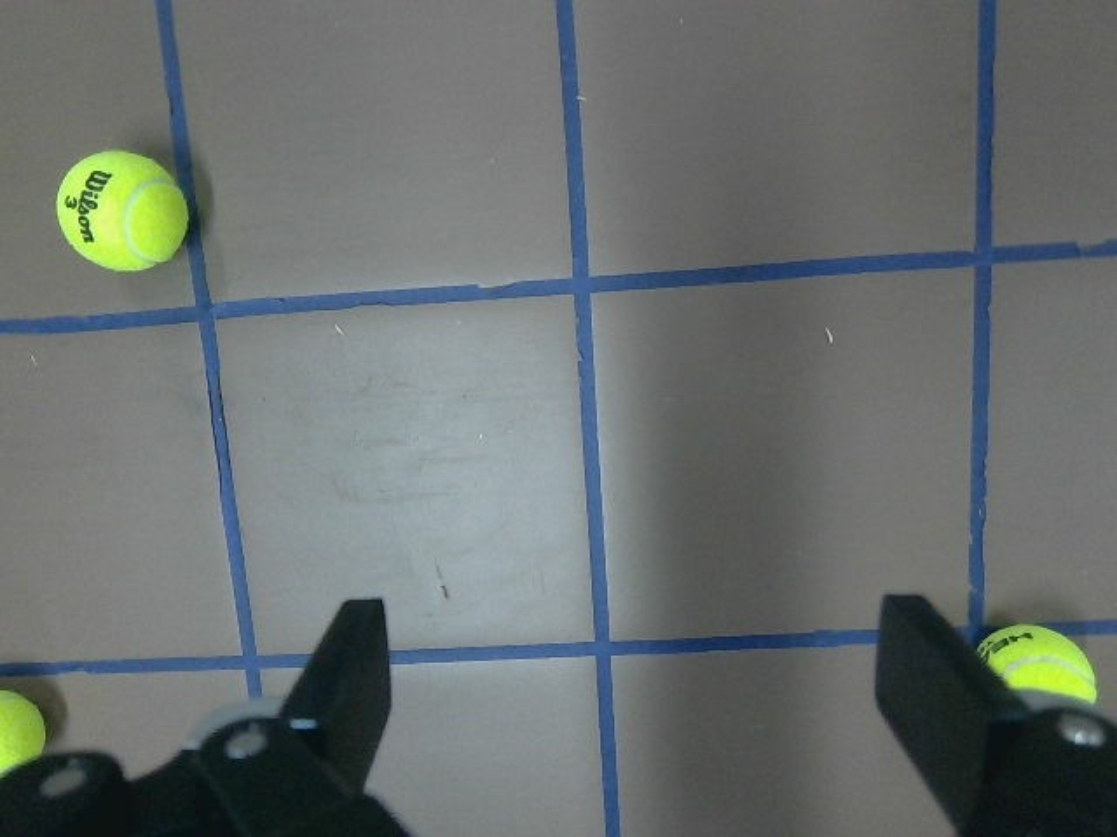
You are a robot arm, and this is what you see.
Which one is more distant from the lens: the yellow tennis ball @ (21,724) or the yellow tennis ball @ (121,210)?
the yellow tennis ball @ (21,724)
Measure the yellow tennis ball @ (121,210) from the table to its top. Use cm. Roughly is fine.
6 cm
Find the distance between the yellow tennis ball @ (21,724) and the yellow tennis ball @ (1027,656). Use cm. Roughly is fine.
63 cm
